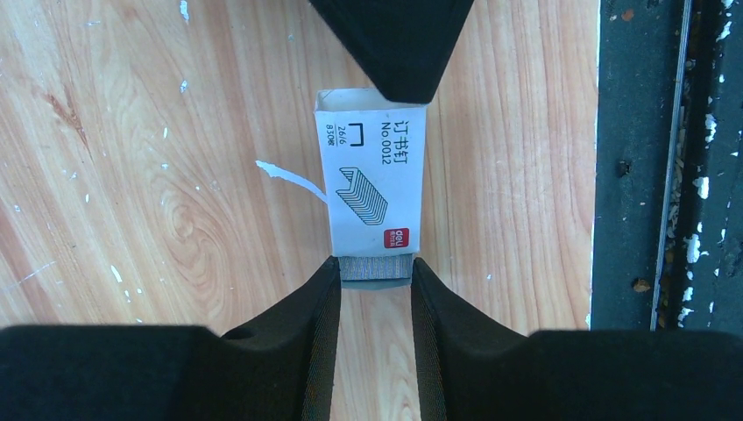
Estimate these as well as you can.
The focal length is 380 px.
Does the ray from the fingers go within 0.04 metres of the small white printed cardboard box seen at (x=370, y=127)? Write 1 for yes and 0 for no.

0

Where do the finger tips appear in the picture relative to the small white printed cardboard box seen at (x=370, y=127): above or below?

below

